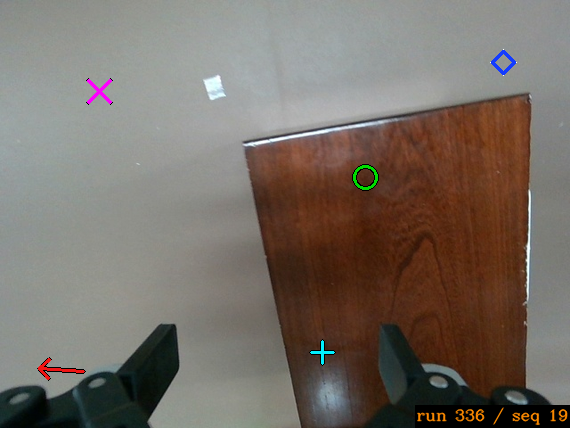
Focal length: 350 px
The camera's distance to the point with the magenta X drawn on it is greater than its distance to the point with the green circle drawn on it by 185 millimetres.
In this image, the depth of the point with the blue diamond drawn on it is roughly 481 millimetres.
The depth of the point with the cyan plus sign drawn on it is 374 millimetres.
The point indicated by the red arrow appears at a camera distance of 641 millimetres.
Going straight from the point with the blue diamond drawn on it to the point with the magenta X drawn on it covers 584 millimetres.
